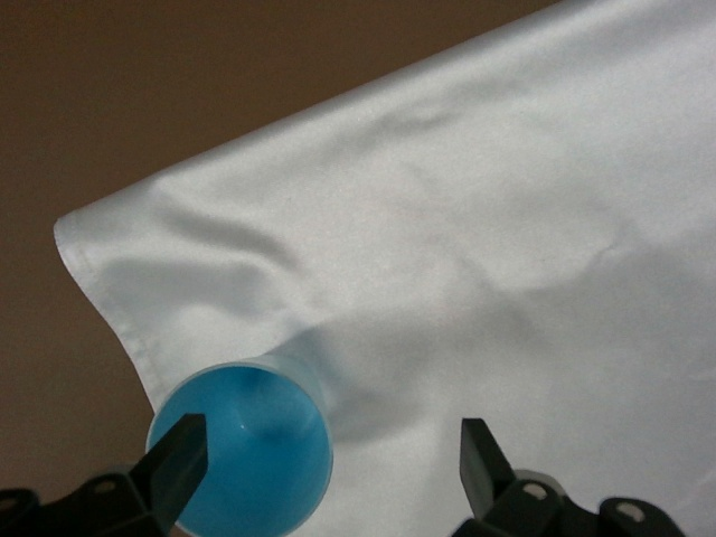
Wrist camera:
Would you say the blue cup is left or right of the gripper?
Answer: left
Vertically, in the tool's frame, how far is it from the tool tip's line to the white satin cloth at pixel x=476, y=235 (inches)?
Answer: up: 3.0in
left or right for the white satin cloth
Answer: right
